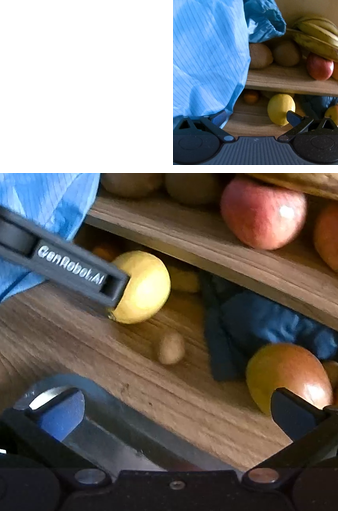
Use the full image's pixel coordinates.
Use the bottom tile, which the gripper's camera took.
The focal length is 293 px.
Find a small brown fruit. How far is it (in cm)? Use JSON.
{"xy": [171, 347], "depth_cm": 20.7}
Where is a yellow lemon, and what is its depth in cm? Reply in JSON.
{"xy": [143, 288], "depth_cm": 21.9}
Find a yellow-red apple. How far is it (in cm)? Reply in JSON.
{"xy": [288, 374], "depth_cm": 17.0}
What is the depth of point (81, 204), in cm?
23.6
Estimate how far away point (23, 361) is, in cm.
21.2
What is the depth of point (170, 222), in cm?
23.6
